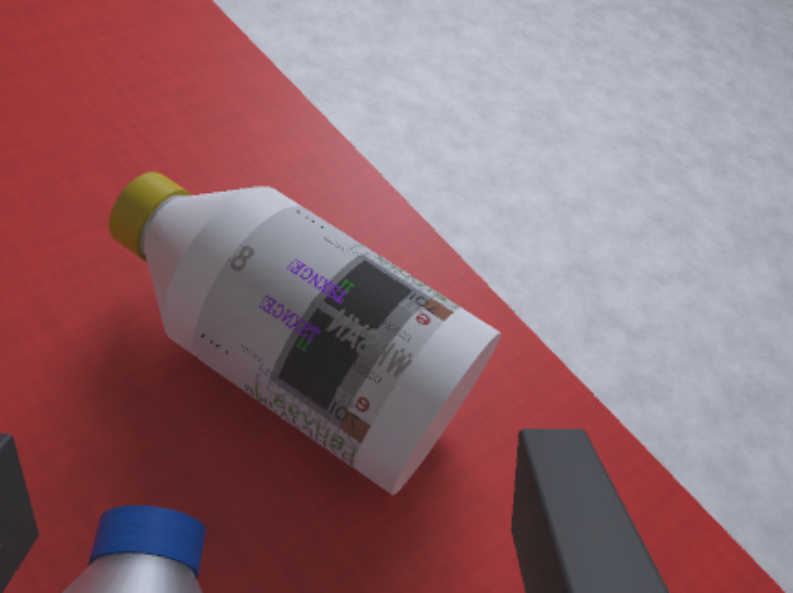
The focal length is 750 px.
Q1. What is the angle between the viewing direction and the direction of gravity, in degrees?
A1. 40

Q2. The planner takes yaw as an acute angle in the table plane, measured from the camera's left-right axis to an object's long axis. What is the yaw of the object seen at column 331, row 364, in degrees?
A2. 33

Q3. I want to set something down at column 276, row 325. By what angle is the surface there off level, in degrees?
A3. 44

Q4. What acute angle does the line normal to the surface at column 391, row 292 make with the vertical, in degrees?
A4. 11

